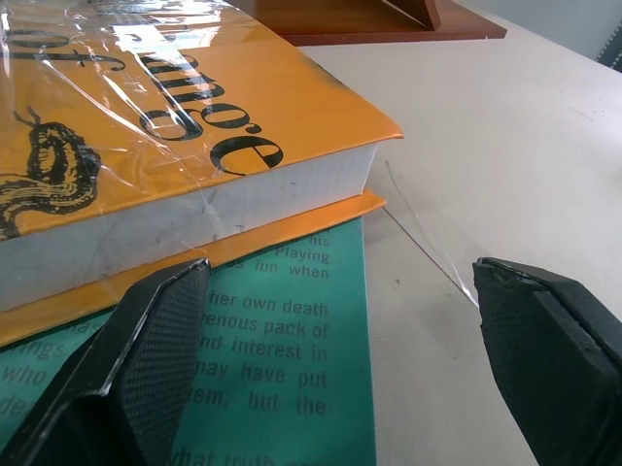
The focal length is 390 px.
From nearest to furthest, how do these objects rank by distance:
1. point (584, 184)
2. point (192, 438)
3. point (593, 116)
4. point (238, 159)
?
point (192, 438)
point (238, 159)
point (584, 184)
point (593, 116)

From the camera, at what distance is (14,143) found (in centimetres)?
10.2

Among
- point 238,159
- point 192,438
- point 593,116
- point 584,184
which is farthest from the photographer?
point 593,116

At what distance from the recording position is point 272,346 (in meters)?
0.099

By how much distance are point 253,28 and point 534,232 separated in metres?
0.166

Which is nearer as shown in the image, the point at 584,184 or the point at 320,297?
the point at 320,297

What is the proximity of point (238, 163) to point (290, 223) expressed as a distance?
0.028 m

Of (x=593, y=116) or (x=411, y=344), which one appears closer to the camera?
(x=411, y=344)

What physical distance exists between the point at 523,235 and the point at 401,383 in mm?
93

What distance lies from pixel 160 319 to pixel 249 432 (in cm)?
3.4

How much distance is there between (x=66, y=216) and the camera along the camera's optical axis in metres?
0.087

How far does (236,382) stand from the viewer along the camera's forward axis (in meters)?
0.091

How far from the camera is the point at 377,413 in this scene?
9.4cm

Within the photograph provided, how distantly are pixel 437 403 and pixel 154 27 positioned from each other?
0.191 m

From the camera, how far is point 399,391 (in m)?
0.099

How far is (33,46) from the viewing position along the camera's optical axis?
14.7cm

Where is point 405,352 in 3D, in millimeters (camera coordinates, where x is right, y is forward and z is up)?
(28, 108, -34)

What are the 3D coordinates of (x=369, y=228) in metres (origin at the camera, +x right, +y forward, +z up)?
(0.024, 0.146, 0.002)

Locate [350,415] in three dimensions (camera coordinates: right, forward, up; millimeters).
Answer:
(10, 88, -42)

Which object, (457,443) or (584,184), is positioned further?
(584,184)

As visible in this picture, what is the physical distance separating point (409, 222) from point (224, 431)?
102mm

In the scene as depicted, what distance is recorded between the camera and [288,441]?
83mm

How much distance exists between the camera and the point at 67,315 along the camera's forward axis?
0.303 feet
